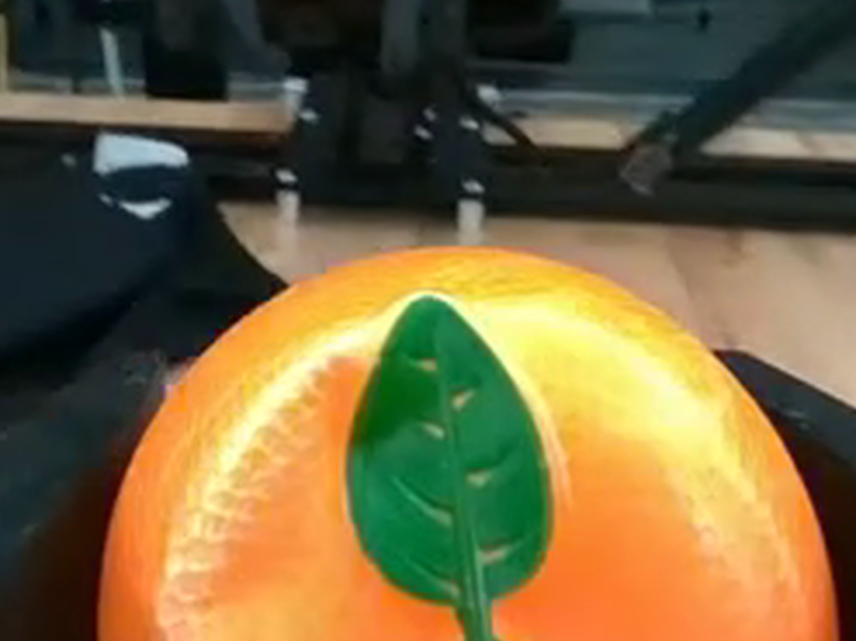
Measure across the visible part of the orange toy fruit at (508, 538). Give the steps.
True size ≈ 4.8 cm
Edges: (112, 538), (819, 538)
Apparent size = 819 - 112 = 707 px
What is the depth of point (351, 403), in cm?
7.5
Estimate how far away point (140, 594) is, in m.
0.073
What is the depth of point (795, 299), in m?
0.584
